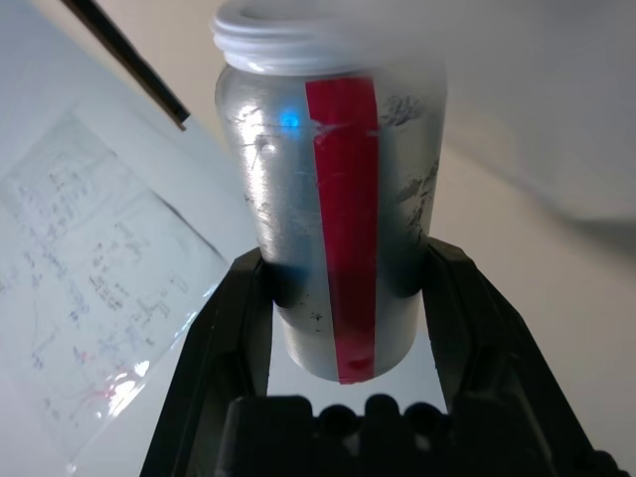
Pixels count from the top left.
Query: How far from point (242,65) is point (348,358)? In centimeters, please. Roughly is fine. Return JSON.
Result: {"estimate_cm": 8}
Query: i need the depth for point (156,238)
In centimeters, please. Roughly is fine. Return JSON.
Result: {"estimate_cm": 73}
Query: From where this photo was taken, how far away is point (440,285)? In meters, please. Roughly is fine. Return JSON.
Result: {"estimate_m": 0.10}
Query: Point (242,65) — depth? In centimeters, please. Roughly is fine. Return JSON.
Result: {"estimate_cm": 7}
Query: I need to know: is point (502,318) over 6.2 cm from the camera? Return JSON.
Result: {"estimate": true}
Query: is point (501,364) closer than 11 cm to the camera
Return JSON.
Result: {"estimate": true}
